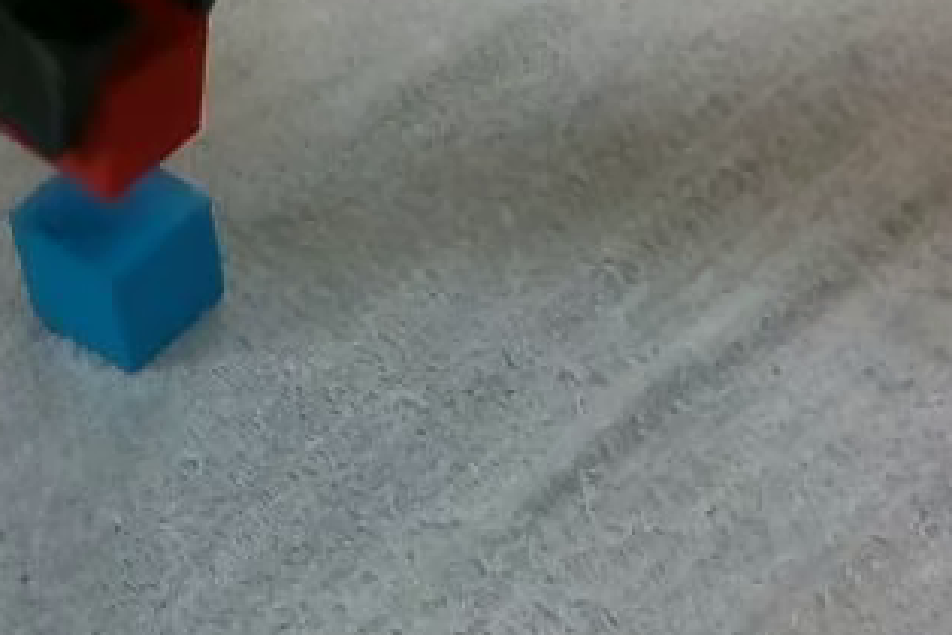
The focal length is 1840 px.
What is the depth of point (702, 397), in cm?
51.6
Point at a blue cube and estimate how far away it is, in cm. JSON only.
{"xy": [125, 273], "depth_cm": 49.3}
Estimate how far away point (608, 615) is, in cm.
47.1
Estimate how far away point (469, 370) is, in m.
0.523
